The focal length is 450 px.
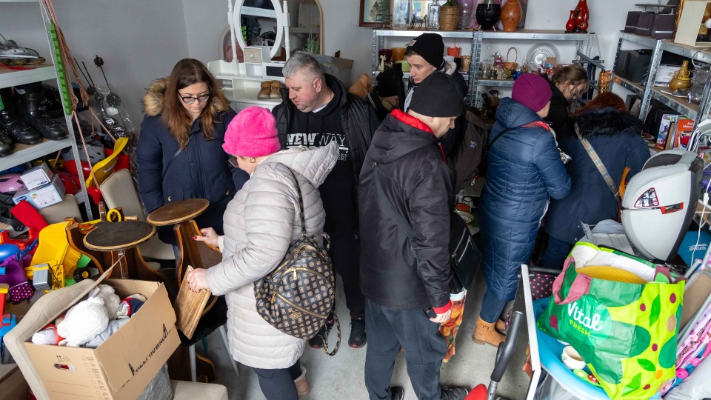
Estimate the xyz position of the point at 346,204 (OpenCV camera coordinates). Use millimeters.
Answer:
(-45, 25, 2375)

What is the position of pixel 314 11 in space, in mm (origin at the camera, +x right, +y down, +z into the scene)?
(-413, -1893, 4559)

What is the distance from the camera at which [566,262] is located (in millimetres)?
1387

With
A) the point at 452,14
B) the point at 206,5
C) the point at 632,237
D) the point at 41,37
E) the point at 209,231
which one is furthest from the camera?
the point at 206,5

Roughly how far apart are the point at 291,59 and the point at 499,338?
189 centimetres

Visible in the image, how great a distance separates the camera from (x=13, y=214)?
2.14m

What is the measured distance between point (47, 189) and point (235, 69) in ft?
5.77

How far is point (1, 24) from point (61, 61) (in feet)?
3.10

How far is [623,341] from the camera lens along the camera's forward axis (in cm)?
118

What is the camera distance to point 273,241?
55.1 inches

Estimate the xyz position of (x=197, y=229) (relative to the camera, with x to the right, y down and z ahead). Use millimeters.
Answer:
(-688, 127, 1974)

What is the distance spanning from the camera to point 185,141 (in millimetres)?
2189

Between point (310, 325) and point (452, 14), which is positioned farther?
point (452, 14)

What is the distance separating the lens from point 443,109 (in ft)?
5.03

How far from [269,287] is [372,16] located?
3.59m

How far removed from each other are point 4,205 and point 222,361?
133 cm

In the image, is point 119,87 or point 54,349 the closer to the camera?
point 54,349

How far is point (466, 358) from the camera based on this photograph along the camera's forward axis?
2475 millimetres

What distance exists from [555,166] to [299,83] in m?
1.24

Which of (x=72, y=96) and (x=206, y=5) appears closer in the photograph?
(x=72, y=96)

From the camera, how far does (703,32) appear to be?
88.3 inches

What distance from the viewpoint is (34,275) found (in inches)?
69.7

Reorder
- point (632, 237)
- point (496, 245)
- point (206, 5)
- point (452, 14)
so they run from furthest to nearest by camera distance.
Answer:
point (206, 5)
point (452, 14)
point (496, 245)
point (632, 237)
